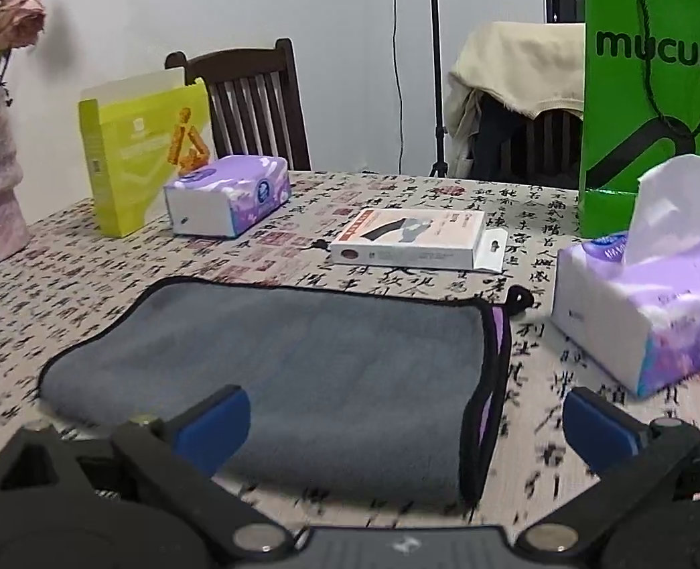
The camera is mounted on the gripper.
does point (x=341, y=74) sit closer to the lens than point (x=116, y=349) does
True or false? False.
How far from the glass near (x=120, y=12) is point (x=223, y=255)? I don't see a glass.
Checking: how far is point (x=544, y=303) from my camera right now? Somewhere near 364 mm.
